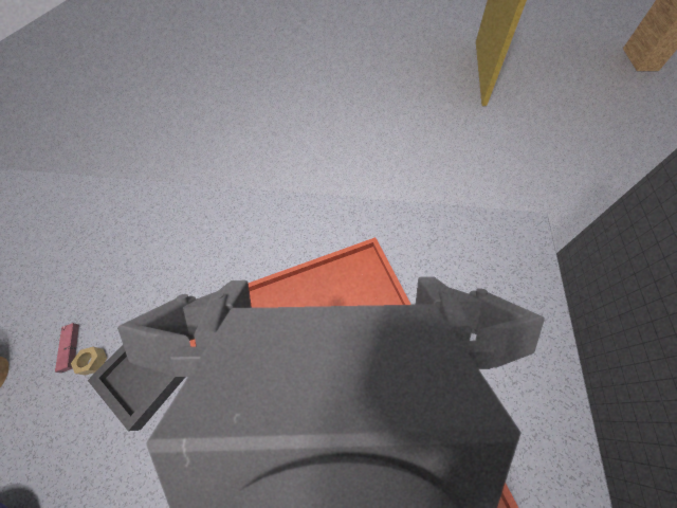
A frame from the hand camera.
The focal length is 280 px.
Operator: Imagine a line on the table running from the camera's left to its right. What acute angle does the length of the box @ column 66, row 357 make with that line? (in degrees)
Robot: about 69°
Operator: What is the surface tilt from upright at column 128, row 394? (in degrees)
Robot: about 90°
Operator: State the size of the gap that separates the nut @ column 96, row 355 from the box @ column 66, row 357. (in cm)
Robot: about 0.8 cm
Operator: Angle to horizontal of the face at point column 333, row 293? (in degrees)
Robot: about 0°
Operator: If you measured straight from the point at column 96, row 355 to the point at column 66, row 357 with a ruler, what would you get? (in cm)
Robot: about 4.1 cm
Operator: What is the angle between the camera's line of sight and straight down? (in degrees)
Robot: about 31°
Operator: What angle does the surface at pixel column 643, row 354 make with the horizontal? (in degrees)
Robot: about 90°
